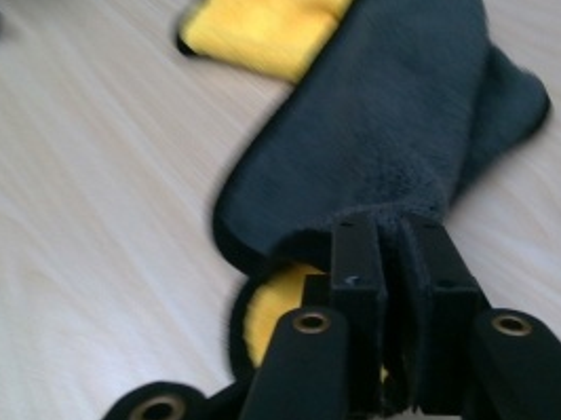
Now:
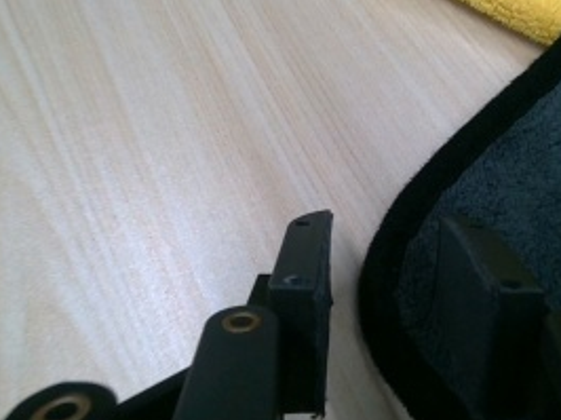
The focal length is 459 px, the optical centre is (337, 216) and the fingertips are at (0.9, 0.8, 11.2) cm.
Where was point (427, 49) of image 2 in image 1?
[237, 98]
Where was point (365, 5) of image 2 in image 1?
[202, 85]
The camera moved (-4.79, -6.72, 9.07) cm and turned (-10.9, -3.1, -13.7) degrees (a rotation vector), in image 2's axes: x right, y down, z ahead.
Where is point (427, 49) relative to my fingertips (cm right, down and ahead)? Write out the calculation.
Match in image 1: (237, 98)
Lens distortion: small
Without the rotation = (237, 98) rotated by (10.9, 3.1, 13.7) degrees = (300, -18)
Disparity in x = 300 - 427 = -127 px
Pixels from centre = 300 - 337 = -37 px
Depth = (focal length * move right - pixels from centre * move ahead) / disparity = (459 * (-4.79) - (-37) * 9.07) / (-127) = (-2198.61 - (-335.59)) / (-127) = -1863.02 / (-127) = 14.7 cm
Right of the camera = (x - centre x) * depth / focal length = (427 - 337) * 14.7 / 459 = 2.9 cm
Down from the camera = (y - centre y) * depth / focal length = (49 - 216) * 14.7 / 459 = -5.3 cm
From the fingertips = (right, down, depth) - fingertips = (2.9, -5.3, 14.7) - (0.9, 0.8, 11.2) = (2.0, -6.1, 3.5) cm
If I closed now, would that point be between the fingertips? no
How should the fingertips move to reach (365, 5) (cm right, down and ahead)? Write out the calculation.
Match in image 1: (202, 85)
Lens distortion: small
Without the rotation = (202, 85) rotated by (10.9, 3.1, 13.7) degrees = (266, -41)
Disparity in x = 266 - 365 = -99 px
Pixels from centre = 266 - 337 = -71 px
Depth = (focal length * move right - pixels from centre * move ahead) / disparity = (459 * (-4.79) - (-71) * 9.07) / (-99) = (-2198.61 - (-643.97)) / (-99) = -1554.64 / (-99) = 15.7 cm
Right of the camera = (x - centre x) * depth / focal length = (365 - 337) * 15.7 / 459 = 1.0 cm
Down from the camera = (y - centre y) * depth / focal length = (5 - 216) * 15.7 / 459 = -7.2 cm
From the fingertips = (right, down, depth) - fingertips = (1.0, -7.2, 15.7) - (0.9, 0.8, 11.2) = (0.1, -8.0, 4.5) cm
If I closed now, would that point be between the fingertips? no
